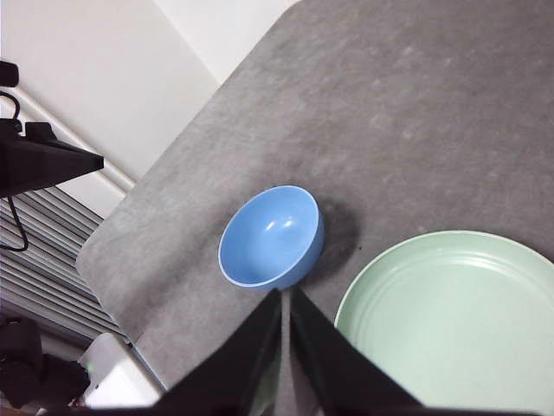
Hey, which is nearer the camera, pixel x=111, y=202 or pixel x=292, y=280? pixel x=292, y=280
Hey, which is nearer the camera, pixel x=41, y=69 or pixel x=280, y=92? pixel x=280, y=92
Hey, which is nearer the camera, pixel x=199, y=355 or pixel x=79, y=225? pixel x=199, y=355
